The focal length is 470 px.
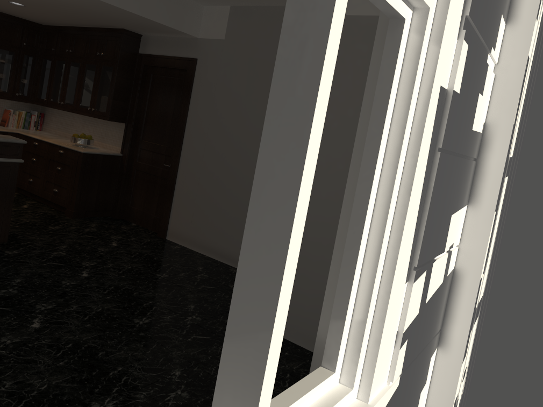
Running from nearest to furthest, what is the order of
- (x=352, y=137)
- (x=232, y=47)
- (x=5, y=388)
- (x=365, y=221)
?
(x=365, y=221)
(x=5, y=388)
(x=352, y=137)
(x=232, y=47)

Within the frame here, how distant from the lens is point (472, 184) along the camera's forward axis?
2895 millimetres

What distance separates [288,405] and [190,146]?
4588mm

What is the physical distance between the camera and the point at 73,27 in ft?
22.3

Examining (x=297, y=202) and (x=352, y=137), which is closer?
(x=297, y=202)

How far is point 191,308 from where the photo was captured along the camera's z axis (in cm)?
415

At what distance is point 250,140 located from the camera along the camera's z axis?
17.6 feet

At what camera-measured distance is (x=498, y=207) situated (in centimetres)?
295

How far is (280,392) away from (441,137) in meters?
1.95

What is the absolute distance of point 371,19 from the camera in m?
3.42

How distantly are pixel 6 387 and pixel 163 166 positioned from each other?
156 inches

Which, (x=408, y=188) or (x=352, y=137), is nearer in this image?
(x=408, y=188)

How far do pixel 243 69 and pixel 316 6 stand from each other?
4344mm

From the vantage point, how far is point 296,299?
3848 mm

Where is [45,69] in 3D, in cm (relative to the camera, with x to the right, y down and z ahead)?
(-352, -208, 724)

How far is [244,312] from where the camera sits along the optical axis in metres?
1.36

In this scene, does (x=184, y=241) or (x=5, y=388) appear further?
(x=184, y=241)

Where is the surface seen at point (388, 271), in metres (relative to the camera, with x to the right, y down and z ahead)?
(0.47, 0.27, 1.96)

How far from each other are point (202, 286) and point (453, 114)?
3.25 metres

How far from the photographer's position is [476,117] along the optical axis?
2573 millimetres

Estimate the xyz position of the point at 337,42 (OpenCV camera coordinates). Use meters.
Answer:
(0.18, -0.43, 1.24)

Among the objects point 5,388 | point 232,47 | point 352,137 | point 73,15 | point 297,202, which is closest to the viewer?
point 297,202

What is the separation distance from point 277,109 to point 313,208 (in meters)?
2.49
